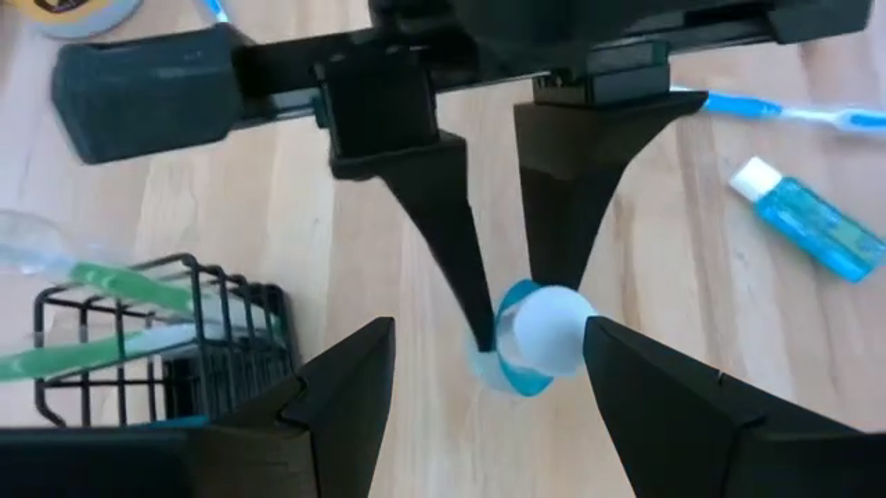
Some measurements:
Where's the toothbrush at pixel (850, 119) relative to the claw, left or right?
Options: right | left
right
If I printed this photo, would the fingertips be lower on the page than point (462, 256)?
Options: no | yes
yes
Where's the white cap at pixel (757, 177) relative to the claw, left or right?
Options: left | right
right
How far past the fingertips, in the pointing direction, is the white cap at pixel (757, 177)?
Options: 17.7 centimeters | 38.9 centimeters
17.7 centimeters
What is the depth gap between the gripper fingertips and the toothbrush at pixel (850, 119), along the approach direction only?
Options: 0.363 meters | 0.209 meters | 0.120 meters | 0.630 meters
0.209 meters
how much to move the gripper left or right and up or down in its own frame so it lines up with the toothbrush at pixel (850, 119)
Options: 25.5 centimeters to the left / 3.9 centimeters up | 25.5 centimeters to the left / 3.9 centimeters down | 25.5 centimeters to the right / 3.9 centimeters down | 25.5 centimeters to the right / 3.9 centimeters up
25.5 centimeters to the right / 3.9 centimeters up
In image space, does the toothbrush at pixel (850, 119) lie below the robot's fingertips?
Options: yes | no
no
